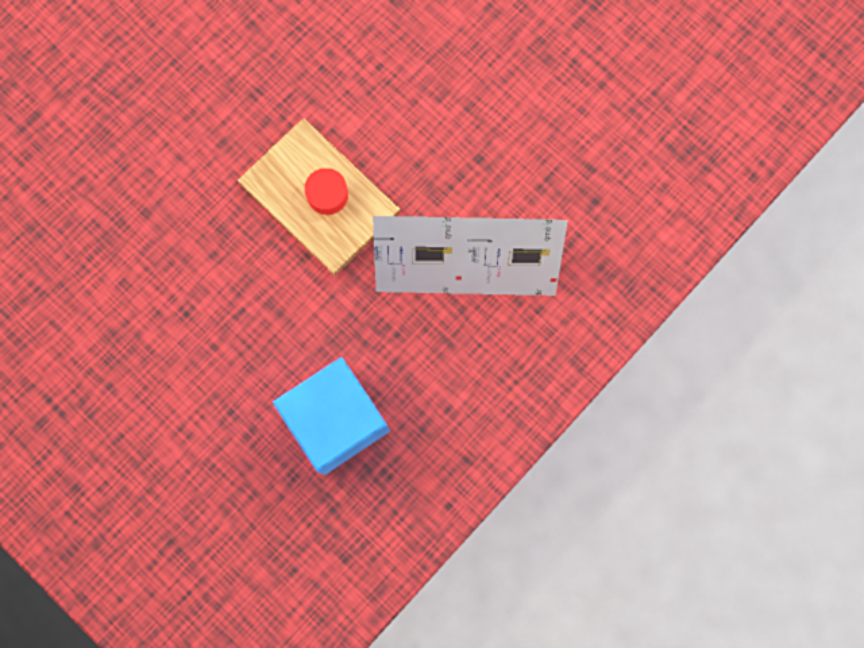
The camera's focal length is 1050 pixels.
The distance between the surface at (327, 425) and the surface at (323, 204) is 0.167 m.
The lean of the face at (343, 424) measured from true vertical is 90 degrees.
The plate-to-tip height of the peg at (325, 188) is 0.016 m.
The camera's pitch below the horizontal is 80 degrees.
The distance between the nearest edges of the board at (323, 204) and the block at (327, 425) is 0.070 m.
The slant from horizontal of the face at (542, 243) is 62 degrees.
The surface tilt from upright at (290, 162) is 90 degrees.
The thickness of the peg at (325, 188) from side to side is 0.031 m.
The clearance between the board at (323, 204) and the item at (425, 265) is 0.005 m.
